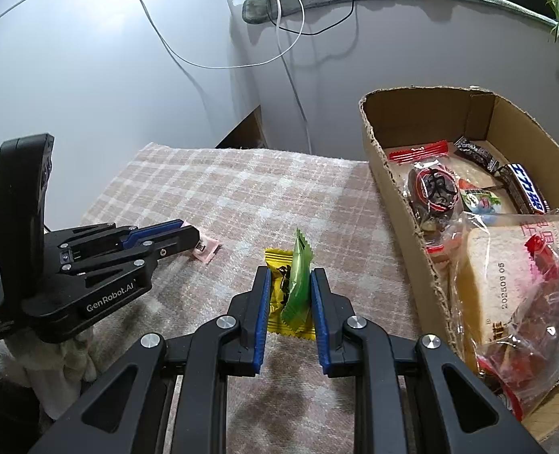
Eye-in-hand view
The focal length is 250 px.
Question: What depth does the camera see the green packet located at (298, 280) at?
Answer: ~110 mm

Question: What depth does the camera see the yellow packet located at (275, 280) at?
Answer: ~120 mm

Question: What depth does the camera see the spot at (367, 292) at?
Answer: ~148 mm

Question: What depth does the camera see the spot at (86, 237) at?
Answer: ~152 mm

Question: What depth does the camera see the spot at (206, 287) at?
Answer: ~180 mm

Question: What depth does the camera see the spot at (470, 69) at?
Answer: ~324 mm

